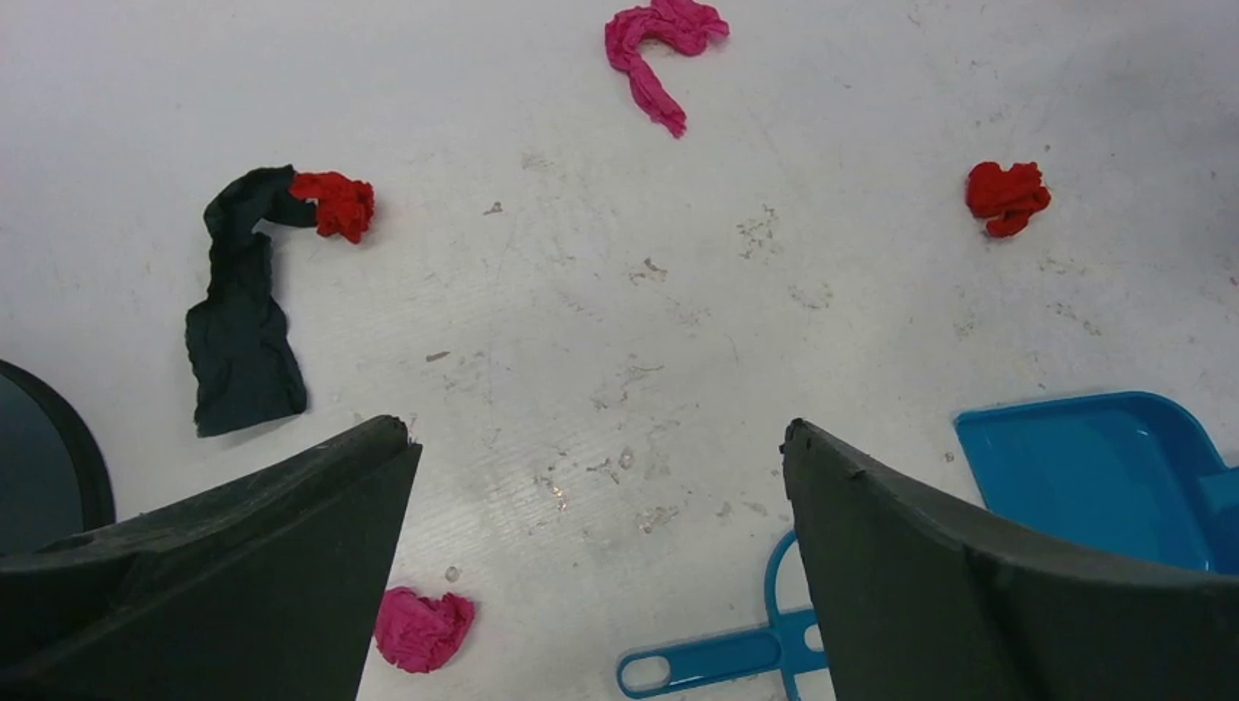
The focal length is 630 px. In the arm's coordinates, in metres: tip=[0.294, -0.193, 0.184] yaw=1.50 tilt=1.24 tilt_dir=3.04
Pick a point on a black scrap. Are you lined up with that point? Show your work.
Black scrap: at (241, 322)
Going straight down, the gripper lands at: (583, 513)
Gap right in the picture ~ -0.175 m
Gap up in the picture ~ 0.090 m
Picture right, in the arm's axes = (cos(yaw), sin(yaw)) = (cos(1.50), sin(1.50)) = (0.071, 0.997)
Picture up, in the arm's axes = (-sin(yaw), cos(yaw)) = (-0.997, 0.071)
Move = gap right * picture right + gap up * picture up = -0.175 * (0.071, 0.997) + 0.090 * (-0.997, 0.071) = (-0.102, -0.168) m
Goal = tip + move = (0.294, -0.193) + (-0.102, -0.168) = (0.192, -0.361) m
Length of the move = sqrt((-0.102)**2 + (-0.168)**2) = 0.197 m
Lined up (within 0.02 m)? 0.197 >= 0.02, so no
